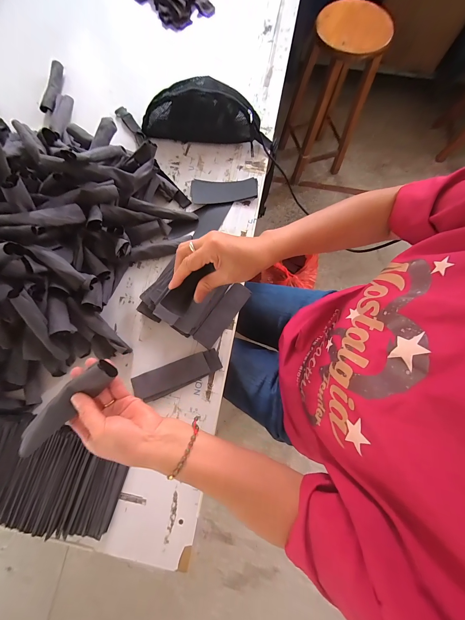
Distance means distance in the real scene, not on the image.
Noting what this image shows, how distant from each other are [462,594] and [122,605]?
1607 mm

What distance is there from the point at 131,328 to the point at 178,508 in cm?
34.6

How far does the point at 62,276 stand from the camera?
17.31 inches

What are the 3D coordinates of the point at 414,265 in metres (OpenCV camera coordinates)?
(0.205, -0.050, 0.279)

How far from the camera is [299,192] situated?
59.06 inches

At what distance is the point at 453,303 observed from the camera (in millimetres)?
221

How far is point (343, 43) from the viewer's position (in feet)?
2.864

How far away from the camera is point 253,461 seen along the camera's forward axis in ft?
1.078

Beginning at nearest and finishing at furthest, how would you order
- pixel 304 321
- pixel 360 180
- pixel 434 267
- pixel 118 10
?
1. pixel 434 267
2. pixel 304 321
3. pixel 118 10
4. pixel 360 180

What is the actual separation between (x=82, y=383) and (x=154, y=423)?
101 millimetres

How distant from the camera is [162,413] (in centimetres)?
47.4

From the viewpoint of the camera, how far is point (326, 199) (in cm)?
141.7

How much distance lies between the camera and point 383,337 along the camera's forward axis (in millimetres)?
266

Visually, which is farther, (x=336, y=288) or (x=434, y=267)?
(x=336, y=288)

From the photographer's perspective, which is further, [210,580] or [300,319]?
[210,580]

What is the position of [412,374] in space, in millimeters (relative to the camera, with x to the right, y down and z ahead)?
(167, 59, 229)

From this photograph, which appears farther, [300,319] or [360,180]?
[360,180]

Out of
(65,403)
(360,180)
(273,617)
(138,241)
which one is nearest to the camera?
(65,403)

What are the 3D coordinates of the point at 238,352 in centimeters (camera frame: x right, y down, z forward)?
(1.4, 10.1, 59.0)

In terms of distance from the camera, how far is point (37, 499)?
411 mm

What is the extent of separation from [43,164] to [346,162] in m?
1.620

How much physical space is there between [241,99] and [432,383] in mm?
708

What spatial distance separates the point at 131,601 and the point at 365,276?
6.023 ft
